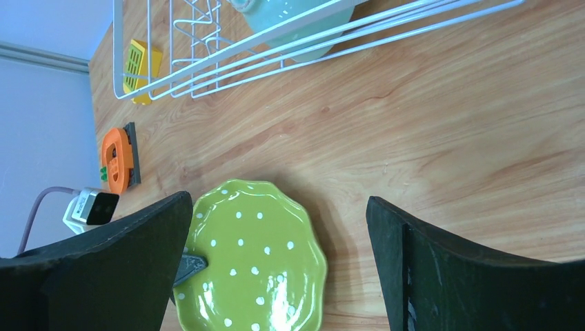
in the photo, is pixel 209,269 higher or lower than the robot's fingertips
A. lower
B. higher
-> A
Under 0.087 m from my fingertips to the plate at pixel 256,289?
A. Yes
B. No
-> B
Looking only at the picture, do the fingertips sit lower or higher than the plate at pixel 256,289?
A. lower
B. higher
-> B
